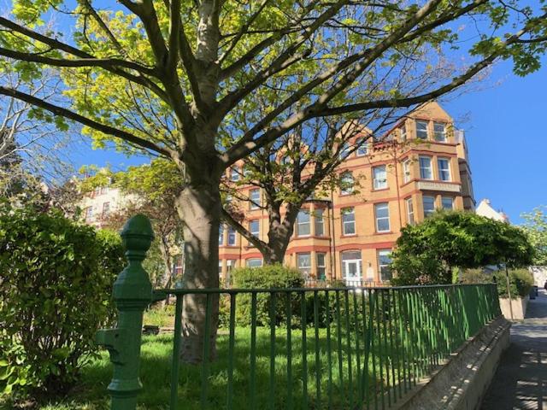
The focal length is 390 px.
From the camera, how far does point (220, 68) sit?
6254 millimetres

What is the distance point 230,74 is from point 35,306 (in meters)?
4.39

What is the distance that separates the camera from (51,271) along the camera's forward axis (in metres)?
3.88

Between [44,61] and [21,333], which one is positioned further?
[44,61]

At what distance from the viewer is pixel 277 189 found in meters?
13.1

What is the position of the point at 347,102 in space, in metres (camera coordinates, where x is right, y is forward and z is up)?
(1.98, 10.36, 2.76)

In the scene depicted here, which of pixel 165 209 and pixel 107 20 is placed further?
pixel 165 209

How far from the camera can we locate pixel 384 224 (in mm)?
28781

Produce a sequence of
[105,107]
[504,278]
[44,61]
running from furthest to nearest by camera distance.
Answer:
[504,278], [105,107], [44,61]

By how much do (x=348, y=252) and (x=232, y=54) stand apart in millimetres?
22546

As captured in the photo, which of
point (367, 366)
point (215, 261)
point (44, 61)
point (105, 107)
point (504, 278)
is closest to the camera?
point (367, 366)

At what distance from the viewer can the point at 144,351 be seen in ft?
18.9

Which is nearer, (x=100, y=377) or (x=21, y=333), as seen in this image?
(x=21, y=333)

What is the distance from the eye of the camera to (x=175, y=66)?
4.60 m

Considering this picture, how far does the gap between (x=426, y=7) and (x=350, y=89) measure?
6.21 m

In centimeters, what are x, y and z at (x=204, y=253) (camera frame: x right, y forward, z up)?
(-95, 535, -67)

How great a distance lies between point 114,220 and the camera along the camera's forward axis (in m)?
23.5

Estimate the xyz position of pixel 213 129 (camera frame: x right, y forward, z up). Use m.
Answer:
(-0.89, 5.73, 1.12)

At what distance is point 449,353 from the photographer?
227 inches

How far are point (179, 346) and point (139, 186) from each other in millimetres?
12795

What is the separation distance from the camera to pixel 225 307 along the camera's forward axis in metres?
11.4

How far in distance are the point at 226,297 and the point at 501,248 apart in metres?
10.9

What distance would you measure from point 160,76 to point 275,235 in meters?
8.53
